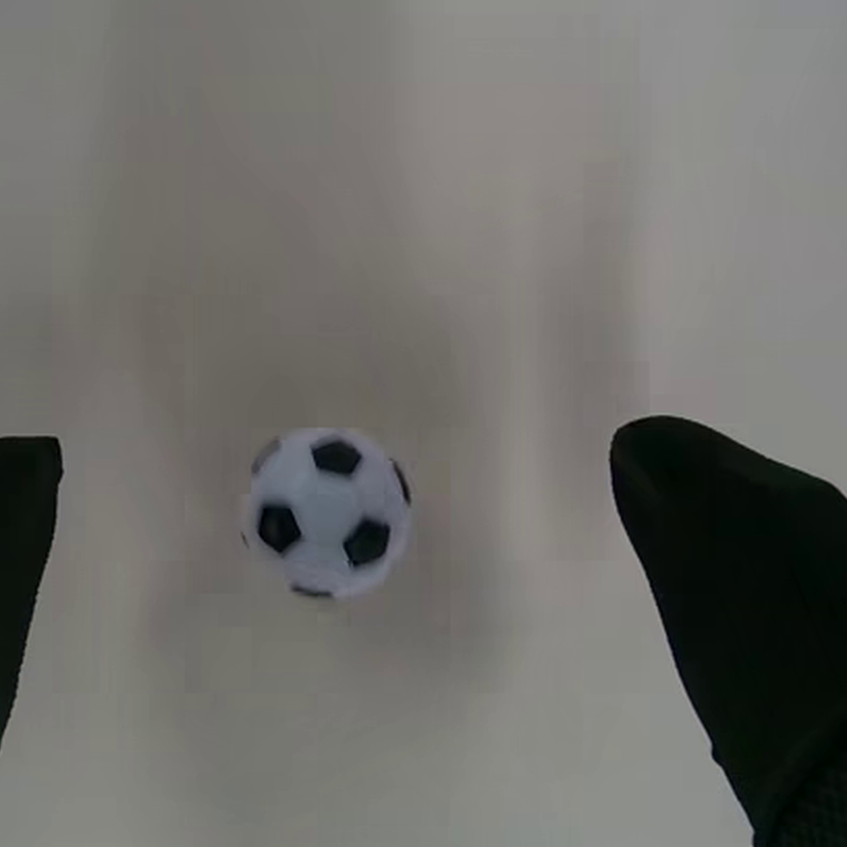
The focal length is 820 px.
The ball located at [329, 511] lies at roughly 9.9 centimeters from the camera.
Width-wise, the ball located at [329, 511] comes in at 2.2 centimeters.
